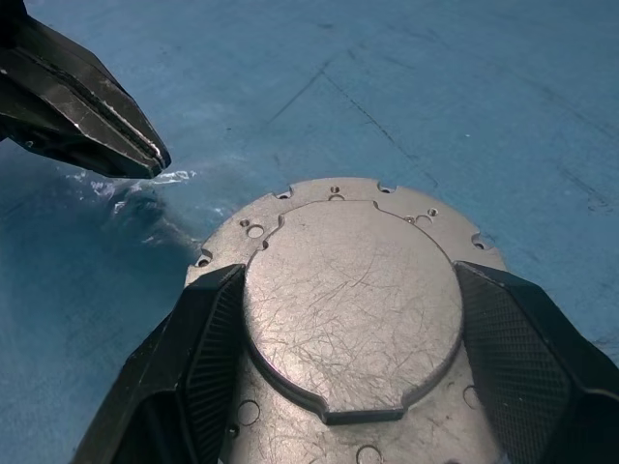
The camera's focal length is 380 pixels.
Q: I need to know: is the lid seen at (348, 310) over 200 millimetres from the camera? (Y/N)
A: N
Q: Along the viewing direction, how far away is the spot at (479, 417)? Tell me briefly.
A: Approximately 80 millimetres.
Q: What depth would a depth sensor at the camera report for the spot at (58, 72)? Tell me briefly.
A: 105 millimetres, roughly.
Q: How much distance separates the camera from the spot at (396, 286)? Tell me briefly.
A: Estimated at 93 millimetres.
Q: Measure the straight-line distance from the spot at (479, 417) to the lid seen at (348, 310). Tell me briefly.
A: 35 millimetres
